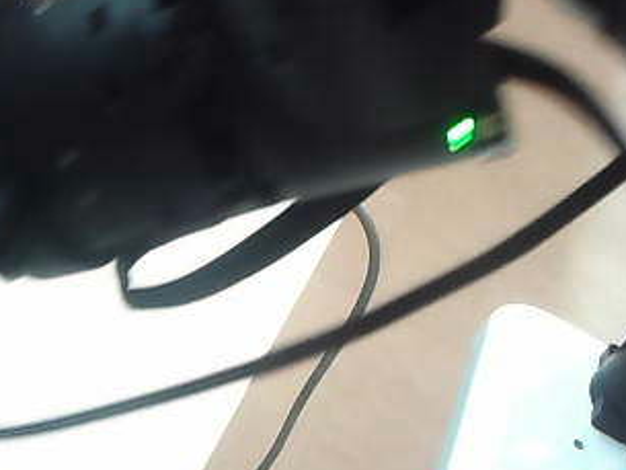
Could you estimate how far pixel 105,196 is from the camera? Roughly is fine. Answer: approximately 18 cm
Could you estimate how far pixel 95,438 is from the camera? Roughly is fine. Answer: approximately 36 cm
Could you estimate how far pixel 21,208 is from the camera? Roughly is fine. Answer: approximately 18 cm
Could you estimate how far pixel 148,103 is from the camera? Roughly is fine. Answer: approximately 17 cm
